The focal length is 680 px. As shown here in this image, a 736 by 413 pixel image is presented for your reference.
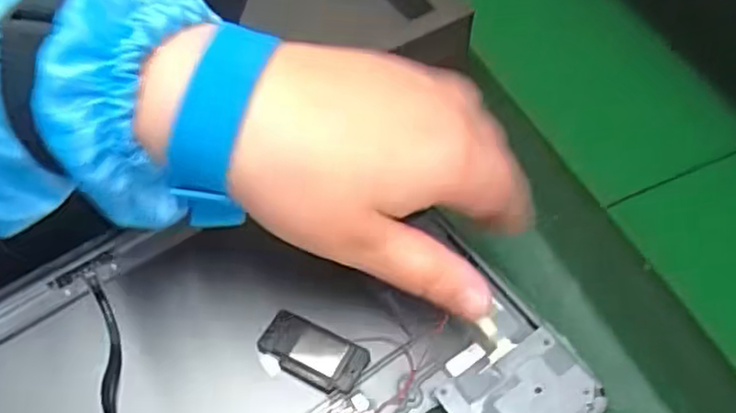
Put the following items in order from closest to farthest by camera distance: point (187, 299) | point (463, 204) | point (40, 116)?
point (40, 116), point (463, 204), point (187, 299)

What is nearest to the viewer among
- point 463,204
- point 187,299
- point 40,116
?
point 40,116

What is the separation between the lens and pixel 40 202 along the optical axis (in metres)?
0.254

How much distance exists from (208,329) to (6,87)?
109 millimetres

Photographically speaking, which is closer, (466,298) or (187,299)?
(466,298)

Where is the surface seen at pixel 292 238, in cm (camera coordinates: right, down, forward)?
(-2.5, 1.0, 22.6)

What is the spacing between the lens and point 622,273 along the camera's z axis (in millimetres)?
333

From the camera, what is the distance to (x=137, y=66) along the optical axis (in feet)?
0.664

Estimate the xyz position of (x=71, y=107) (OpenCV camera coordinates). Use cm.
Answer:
(-8.6, -2.9, 20.1)

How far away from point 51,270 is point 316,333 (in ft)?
0.350

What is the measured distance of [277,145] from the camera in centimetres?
20.9

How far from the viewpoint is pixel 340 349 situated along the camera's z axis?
0.826ft

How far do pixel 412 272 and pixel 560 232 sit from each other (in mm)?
141

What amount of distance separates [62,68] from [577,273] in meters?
0.246

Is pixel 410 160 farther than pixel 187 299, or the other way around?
pixel 187 299

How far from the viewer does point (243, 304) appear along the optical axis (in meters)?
0.267

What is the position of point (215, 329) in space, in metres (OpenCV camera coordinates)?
(-0.058, 0.047, 0.263)

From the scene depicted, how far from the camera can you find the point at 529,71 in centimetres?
47.9

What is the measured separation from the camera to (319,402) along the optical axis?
0.800 feet

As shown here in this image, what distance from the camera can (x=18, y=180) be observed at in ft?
0.806

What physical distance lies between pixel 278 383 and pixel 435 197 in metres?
0.091

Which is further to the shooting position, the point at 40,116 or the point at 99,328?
the point at 99,328
